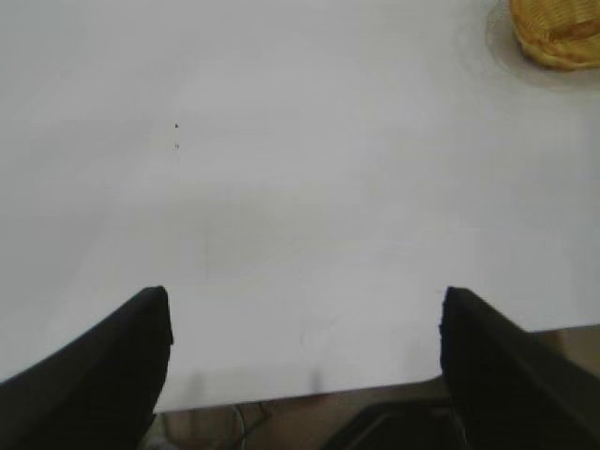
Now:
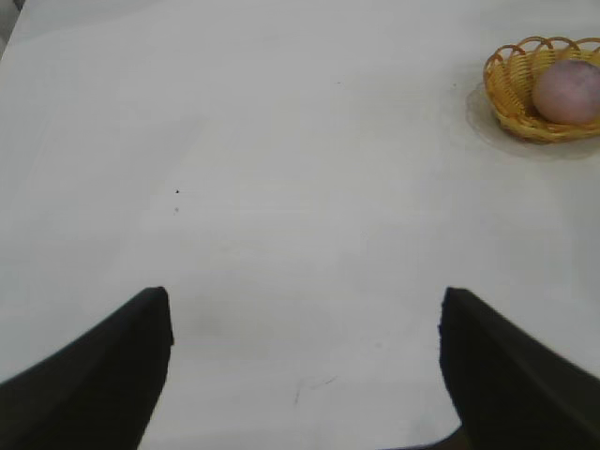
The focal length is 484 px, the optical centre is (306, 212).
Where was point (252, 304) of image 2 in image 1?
[258, 244]
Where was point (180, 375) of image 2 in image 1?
[190, 312]
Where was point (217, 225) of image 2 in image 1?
[220, 161]
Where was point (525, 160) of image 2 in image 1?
[543, 91]
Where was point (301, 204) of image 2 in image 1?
[306, 139]
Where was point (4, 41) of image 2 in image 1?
out of view
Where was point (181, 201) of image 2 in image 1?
[181, 134]
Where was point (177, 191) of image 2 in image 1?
[176, 126]
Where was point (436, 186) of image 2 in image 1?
[447, 119]
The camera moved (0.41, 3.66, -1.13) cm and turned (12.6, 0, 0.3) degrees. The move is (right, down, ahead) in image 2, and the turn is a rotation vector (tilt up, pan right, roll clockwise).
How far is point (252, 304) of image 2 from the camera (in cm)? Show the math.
In image 1: (258, 244)
Lens distortion: small
Without the rotation = (258, 244) rotated by (-12.6, 0, -0.3) degrees = (257, 355)
Disparity in y = 355 - 304 = 51 px
Pixels from centre = 355 - 212 = 143 px
Depth = (focal length * move down - pixels from centre * move ahead) / disparity = (484 * 3.66 - 143 * (-1.13)) / 51 = (1771.44 - (-161.59)) / 51 = 1933.03 / 51 = 37.9 cm
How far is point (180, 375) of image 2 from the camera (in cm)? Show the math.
In image 1: (190, 312)
Lens distortion: small
Without the rotation = (190, 312) rotated by (-12.6, 0, -0.3) degrees = (182, 431)
Disparity in y = 431 - 375 = 56 px
Pixels from centre = 431 - 212 = 219 px
Depth = (focal length * move down - pixels from centre * move ahead) / disparity = (484 * 3.66 - 219 * (-1.13)) / 56 = (1771.44 - (-247.47)) / 56 = 2018.91 / 56 = 36.1 cm
